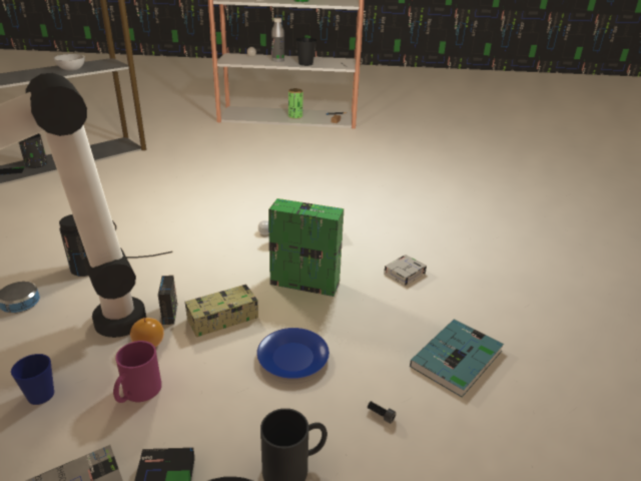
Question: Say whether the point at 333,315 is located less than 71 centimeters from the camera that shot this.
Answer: no

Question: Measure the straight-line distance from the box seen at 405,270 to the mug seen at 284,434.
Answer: about 60 centimeters

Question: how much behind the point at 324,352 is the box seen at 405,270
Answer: about 25 centimeters

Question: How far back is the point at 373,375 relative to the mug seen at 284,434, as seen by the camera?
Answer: about 19 centimeters

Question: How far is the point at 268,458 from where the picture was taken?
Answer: about 84 centimeters

